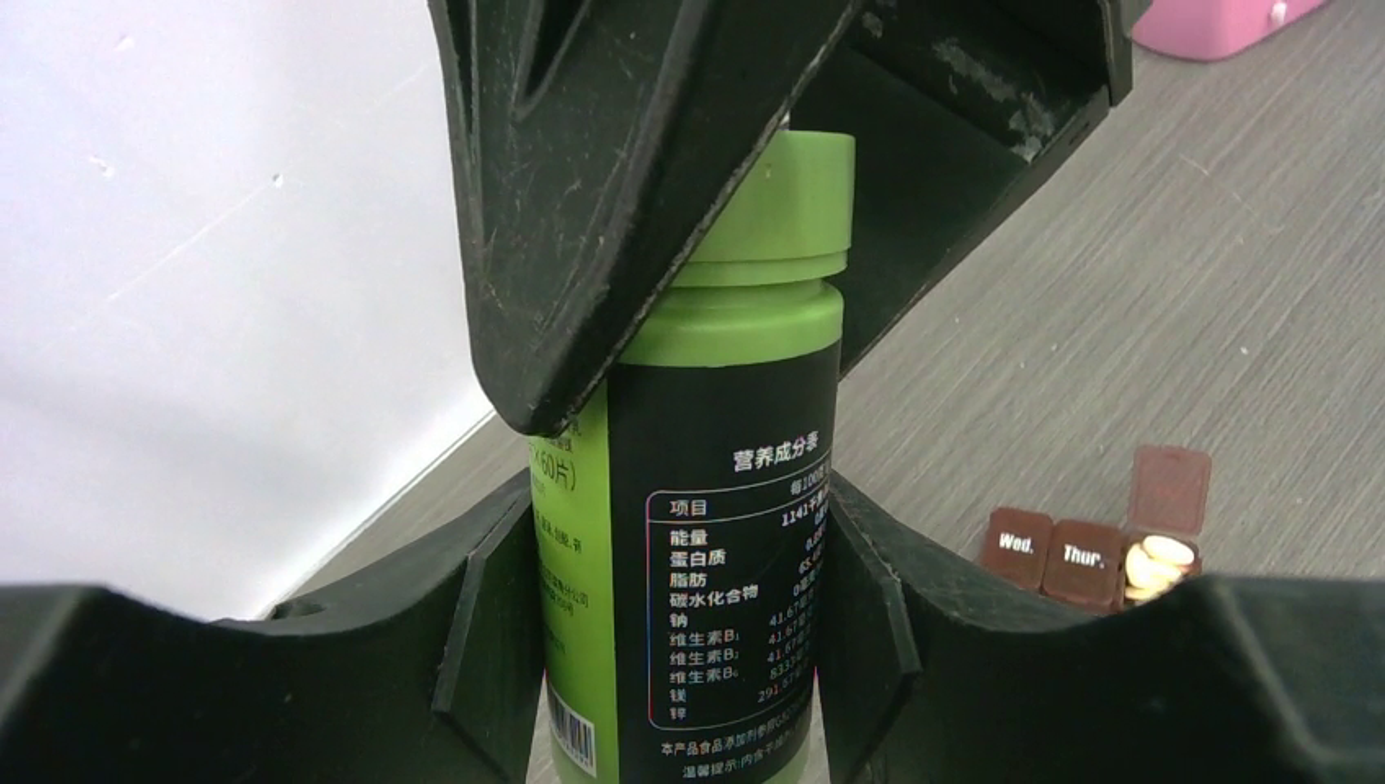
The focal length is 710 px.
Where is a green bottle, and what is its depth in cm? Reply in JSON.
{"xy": [680, 474], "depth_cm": 9.2}
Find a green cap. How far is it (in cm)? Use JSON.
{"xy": [776, 240], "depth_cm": 8.5}
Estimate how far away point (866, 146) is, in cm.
14.5
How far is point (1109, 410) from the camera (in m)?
0.381
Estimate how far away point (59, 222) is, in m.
0.414
